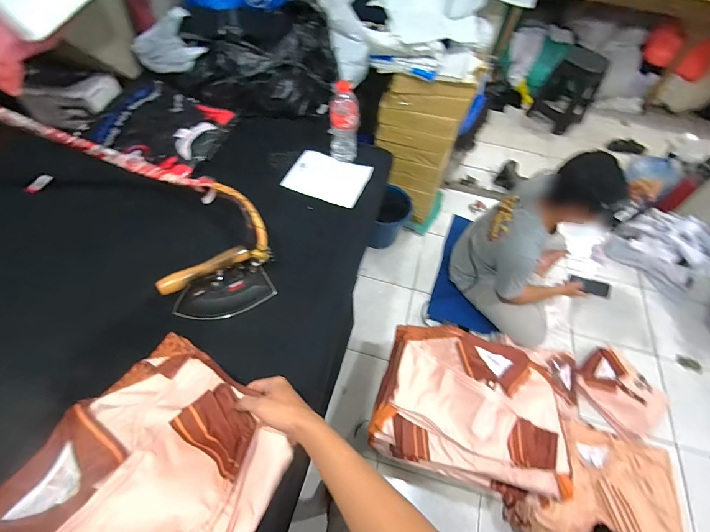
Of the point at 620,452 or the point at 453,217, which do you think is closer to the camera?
the point at 620,452

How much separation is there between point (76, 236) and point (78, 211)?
0.324 feet

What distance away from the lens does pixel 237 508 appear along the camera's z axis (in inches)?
20.71

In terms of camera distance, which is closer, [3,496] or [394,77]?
[3,496]

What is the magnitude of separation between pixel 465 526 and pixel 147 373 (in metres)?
1.204

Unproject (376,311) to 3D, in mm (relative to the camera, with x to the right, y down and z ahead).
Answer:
(100, 210, 1640)

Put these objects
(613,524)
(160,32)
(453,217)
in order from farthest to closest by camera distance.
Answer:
(453,217)
(613,524)
(160,32)

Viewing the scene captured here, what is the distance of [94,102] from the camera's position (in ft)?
3.177

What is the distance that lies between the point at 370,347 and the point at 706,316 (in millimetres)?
1614

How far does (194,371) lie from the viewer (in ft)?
2.097

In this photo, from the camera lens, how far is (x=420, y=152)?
5.310ft

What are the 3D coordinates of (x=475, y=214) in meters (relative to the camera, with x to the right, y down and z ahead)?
(0.683, -0.293, 1.986)

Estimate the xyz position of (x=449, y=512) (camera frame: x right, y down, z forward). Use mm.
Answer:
(348, 911, 1298)

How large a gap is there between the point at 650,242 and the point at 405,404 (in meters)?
1.600

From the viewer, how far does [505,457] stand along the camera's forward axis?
90.7cm

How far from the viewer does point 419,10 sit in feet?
4.231

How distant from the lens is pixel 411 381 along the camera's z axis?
100.3 centimetres

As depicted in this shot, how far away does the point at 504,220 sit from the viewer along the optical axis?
1.363m

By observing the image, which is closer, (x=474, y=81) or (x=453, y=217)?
(x=474, y=81)

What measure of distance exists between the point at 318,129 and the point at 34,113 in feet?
2.663

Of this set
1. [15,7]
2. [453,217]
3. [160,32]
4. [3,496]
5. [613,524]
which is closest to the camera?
[3,496]

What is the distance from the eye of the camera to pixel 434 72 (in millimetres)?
1296

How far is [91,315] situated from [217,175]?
1.888ft
